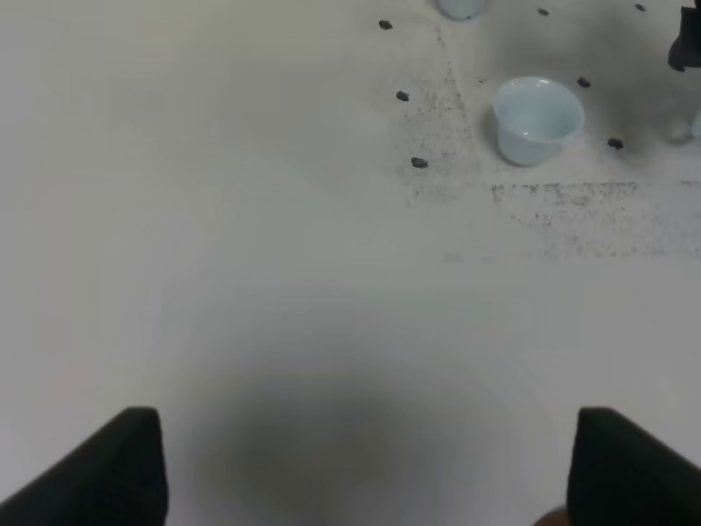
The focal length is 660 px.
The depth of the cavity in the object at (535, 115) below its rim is 29 millimeters.
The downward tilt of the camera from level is 56°.
